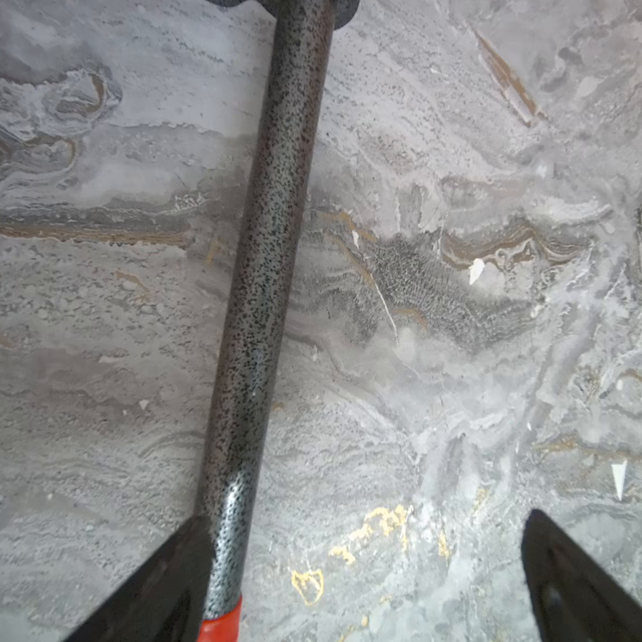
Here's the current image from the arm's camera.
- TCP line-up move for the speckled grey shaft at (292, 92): left by 1.1 inches, then up by 3.7 inches
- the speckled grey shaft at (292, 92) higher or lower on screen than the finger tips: higher
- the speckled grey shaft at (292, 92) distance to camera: 5.4 inches
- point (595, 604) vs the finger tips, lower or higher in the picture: lower
